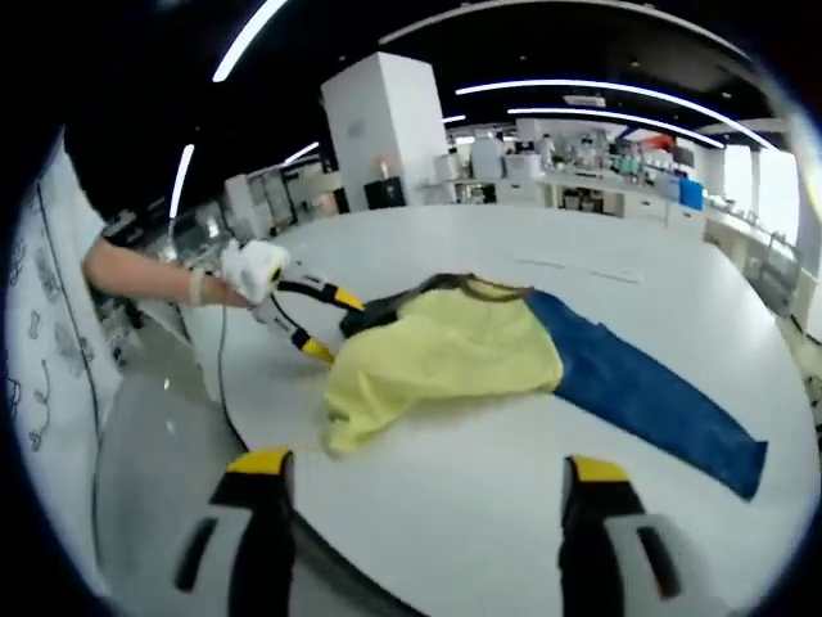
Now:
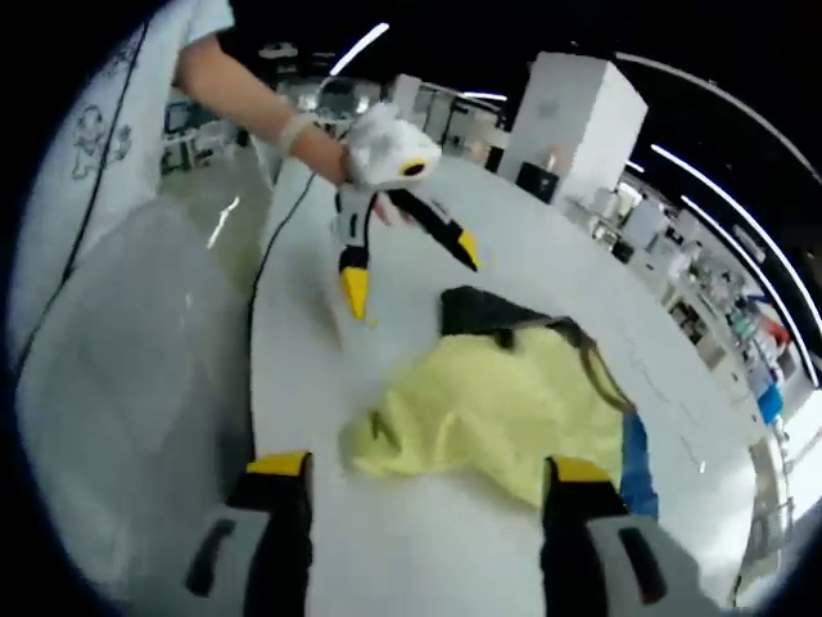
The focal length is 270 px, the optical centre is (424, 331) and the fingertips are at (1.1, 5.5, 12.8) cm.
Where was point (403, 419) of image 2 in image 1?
[344, 402]
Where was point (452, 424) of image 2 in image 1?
[369, 384]
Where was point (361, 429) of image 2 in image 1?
[327, 427]
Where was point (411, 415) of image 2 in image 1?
[348, 397]
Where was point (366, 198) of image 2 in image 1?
[270, 304]
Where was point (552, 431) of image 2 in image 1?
[459, 346]
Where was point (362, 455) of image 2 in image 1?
[332, 438]
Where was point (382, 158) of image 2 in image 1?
[253, 289]
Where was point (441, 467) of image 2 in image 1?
[389, 415]
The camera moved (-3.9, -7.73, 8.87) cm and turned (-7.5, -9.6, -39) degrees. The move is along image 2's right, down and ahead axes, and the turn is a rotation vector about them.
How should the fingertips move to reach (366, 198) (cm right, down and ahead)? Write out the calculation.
Match in image 1: (270, 304)
Lens distortion: too large to triangulate
Estimated depth ≈ 23.2 cm
Right of the camera ≈ -5.5 cm
Down from the camera ≈ -12.7 cm
Offset = (right, down, depth) - fingertips = (-5.5, -12.7, 23.2) - (1.1, 5.5, 12.8) = (-6.6, -18.2, 10.4) cm
If I closed now, would that point be between the fingertips? no
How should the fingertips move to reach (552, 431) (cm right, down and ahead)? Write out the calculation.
Match in image 1: (459, 346)
Lens distortion: too large to triangulate
Estimated depth ≈ 22.6 cm
Right of the camera ≈ 12.3 cm
Down from the camera ≈ 9.6 cm
Offset = (right, down, depth) - fingertips = (12.3, 9.6, 22.6) - (1.1, 5.5, 12.8) = (11.2, 4.1, 9.8) cm
If I closed now, would that point be between the fingertips? no
